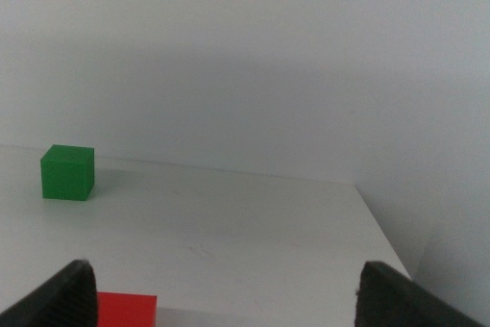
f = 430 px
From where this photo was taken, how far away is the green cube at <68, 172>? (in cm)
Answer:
51.8 centimetres
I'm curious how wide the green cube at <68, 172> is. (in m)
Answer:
0.063 metres
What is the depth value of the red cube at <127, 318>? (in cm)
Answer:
28.6 centimetres
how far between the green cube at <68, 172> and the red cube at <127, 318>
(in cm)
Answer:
27.5 centimetres
